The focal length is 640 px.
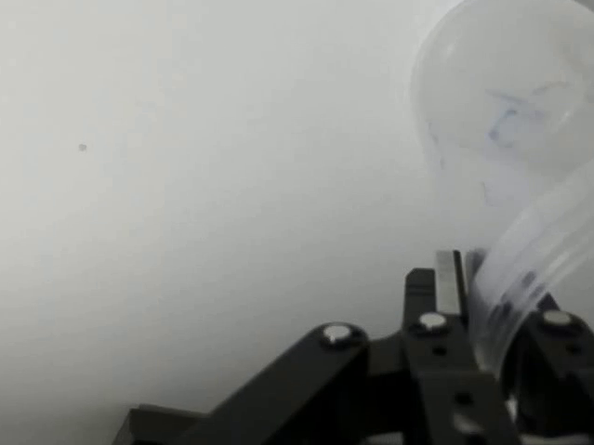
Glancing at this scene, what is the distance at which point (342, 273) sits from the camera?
0.31 m

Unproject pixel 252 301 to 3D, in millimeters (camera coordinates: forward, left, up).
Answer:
(317, 21, -39)

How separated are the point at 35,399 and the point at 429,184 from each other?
23.2cm

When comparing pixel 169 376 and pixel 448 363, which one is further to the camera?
pixel 169 376

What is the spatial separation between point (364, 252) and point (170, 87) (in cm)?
12.0

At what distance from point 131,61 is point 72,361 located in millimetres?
167

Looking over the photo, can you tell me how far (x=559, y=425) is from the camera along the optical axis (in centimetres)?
11.0

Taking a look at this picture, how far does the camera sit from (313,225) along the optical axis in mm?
291

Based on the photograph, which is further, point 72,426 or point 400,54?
point 72,426

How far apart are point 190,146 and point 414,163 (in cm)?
9.6

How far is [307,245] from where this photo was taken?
0.30 metres

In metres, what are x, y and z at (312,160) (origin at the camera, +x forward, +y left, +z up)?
(0.270, -0.007, 0.026)

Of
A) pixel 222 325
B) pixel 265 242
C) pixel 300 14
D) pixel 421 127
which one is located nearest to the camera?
pixel 300 14

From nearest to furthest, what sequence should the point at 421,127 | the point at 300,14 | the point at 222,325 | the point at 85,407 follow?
the point at 300,14, the point at 421,127, the point at 222,325, the point at 85,407

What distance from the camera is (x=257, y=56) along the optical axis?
238mm

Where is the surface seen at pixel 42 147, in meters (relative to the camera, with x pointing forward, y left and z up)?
(0.254, 0.098, 0.029)

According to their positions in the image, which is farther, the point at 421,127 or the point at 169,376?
the point at 169,376

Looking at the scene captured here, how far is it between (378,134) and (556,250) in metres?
0.14

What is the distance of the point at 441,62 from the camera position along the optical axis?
0.779ft

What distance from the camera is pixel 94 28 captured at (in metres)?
0.23

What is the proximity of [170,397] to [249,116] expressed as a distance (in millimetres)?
178

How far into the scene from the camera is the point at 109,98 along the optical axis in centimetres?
24.4

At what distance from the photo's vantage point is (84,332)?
318mm
